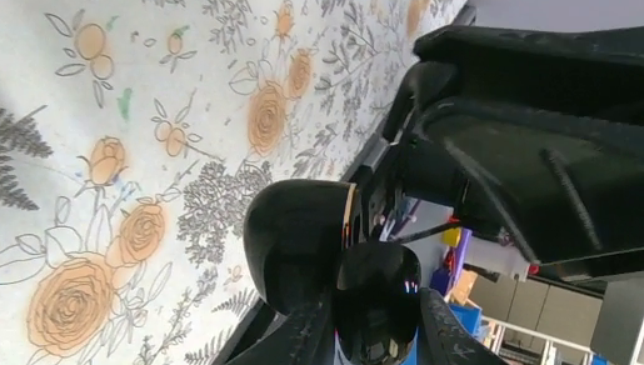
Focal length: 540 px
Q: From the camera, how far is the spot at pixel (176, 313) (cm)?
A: Depth: 27.8 centimeters.
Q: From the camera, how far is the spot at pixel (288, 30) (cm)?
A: Depth: 31.8 centimeters.
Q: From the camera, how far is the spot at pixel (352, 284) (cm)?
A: Depth: 12.5 centimeters.
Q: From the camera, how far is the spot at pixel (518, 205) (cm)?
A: Depth: 16.7 centimeters.
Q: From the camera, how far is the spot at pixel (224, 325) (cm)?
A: Depth: 32.4 centimeters.
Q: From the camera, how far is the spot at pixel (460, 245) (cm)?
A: Depth: 103.0 centimeters.
